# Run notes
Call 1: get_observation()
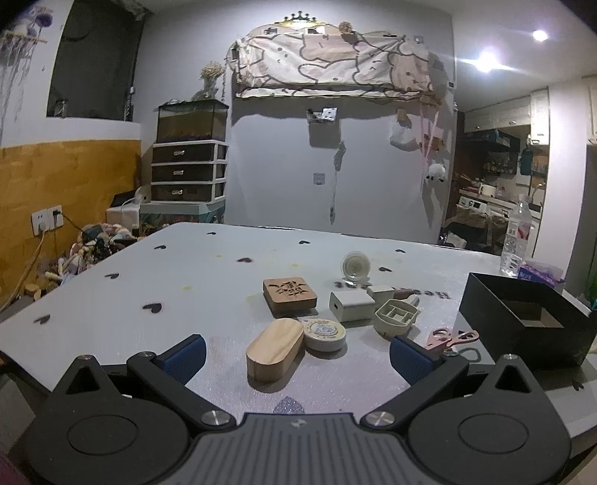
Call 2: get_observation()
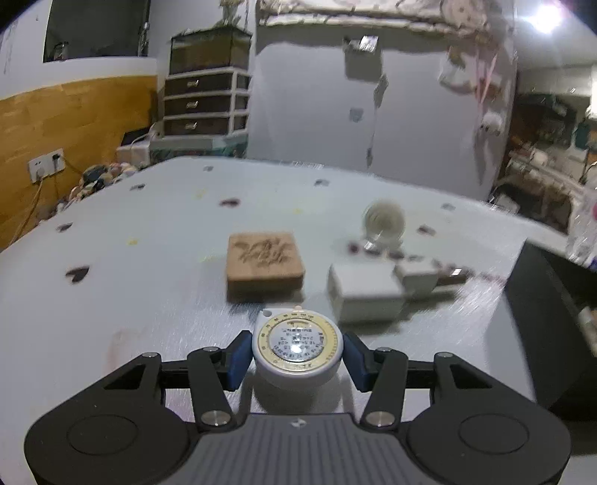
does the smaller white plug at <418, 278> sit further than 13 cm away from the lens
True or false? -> true
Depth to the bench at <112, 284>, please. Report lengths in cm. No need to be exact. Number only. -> 22
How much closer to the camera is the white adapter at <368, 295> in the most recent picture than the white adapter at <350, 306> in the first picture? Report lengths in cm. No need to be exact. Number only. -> 16
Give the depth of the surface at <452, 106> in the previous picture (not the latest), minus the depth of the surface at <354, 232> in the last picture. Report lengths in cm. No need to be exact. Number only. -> 72
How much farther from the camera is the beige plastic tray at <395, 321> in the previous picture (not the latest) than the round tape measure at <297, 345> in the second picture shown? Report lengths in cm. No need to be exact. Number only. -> 22
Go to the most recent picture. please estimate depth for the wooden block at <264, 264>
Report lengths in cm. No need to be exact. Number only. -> 23
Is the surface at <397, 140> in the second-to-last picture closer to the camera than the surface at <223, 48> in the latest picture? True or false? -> false
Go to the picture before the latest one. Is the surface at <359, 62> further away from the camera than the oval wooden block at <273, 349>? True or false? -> true
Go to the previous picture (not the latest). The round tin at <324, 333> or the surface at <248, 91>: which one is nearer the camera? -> round tin at <324, 333>
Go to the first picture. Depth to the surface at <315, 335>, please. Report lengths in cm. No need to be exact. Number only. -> 31
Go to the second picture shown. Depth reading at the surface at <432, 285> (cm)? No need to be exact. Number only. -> 23
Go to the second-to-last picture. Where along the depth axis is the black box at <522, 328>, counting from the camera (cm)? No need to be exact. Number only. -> 24
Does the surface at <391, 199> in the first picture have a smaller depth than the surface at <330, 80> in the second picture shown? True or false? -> false
